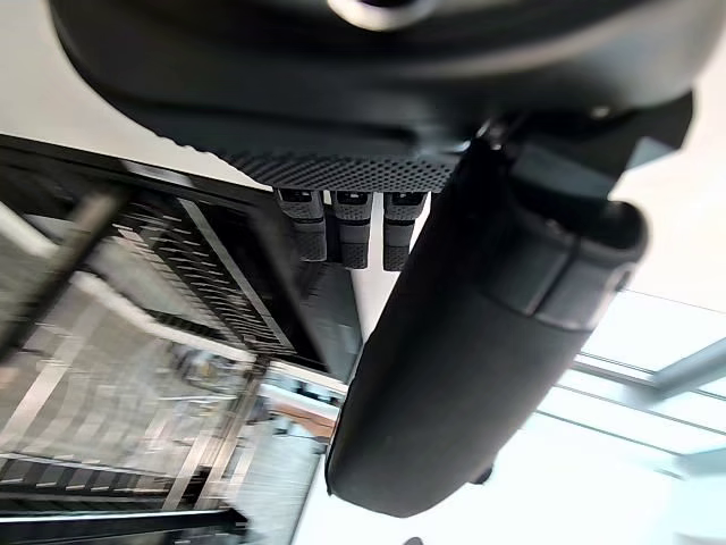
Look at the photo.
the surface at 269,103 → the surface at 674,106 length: 5.1 centimetres
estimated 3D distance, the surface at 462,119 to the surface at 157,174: 37.3 centimetres
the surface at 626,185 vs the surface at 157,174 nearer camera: the surface at 626,185
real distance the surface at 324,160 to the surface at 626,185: 30.7 centimetres
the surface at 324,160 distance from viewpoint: 7.8 centimetres
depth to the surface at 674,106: 4.1 centimetres
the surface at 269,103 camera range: 4.5 centimetres
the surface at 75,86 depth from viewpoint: 25.0 centimetres
